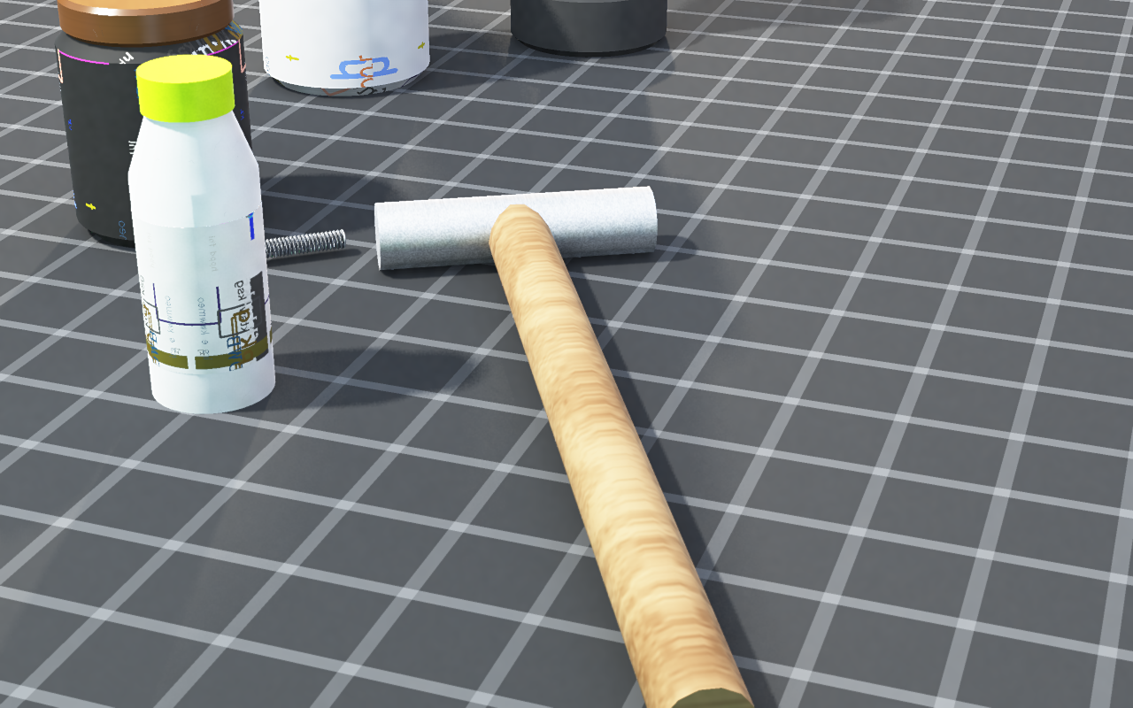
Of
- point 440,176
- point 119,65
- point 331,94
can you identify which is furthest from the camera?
point 331,94

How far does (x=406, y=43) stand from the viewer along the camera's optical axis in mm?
913

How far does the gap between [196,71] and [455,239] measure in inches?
6.19

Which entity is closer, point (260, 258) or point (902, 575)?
point (902, 575)

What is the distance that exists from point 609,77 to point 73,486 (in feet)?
1.493

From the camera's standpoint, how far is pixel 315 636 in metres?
0.495

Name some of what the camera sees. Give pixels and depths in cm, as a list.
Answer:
- bottle (199, 240): 58.2 cm

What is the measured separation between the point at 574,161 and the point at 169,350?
0.279 m

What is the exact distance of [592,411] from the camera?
558mm

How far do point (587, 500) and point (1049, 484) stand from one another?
0.501 feet

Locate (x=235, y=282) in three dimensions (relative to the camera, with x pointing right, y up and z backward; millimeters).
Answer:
(-108, 23, -594)

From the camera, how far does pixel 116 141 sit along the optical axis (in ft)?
2.333

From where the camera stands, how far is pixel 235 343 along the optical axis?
23.71 inches

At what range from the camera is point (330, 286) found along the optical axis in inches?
27.72

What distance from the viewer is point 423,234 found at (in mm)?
704

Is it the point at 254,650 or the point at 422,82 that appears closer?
the point at 254,650

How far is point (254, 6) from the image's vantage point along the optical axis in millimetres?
1063

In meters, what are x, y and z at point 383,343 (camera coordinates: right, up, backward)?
(-0.066, 0.004, -0.658)
